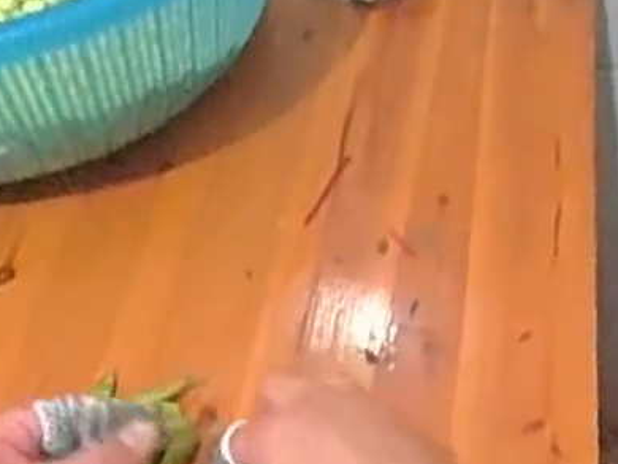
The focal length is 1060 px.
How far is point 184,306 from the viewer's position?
586mm

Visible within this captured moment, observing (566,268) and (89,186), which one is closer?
(566,268)

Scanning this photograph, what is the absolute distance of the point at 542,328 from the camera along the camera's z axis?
1.797 ft

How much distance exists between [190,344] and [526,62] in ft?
0.960

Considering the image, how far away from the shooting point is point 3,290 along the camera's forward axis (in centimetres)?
60.8

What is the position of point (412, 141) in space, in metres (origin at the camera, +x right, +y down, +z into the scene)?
(0.064, -0.055, 0.652)

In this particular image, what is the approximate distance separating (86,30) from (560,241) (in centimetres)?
27.3

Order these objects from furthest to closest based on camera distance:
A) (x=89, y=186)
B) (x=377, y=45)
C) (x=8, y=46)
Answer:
(x=377, y=45)
(x=89, y=186)
(x=8, y=46)

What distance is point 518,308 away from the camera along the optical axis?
559 mm

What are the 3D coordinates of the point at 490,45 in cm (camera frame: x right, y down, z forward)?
(12.0, -12.3, 70.8)

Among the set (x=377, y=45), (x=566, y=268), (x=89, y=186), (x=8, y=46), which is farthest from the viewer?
(x=377, y=45)

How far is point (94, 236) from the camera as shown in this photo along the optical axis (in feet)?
2.061

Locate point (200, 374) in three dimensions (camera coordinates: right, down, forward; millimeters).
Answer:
(-56, 74, 551)

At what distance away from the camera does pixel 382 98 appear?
26.90 inches

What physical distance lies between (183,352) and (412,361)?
0.400 feet

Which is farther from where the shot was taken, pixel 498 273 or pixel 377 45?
pixel 377 45

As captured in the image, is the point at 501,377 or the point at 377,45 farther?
the point at 377,45

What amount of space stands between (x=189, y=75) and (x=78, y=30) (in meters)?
0.103

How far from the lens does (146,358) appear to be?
567mm

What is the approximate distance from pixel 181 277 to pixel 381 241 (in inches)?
4.48

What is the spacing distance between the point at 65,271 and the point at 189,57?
0.140 m

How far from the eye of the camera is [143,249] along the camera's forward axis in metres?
0.616

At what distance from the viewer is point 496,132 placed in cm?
65.1
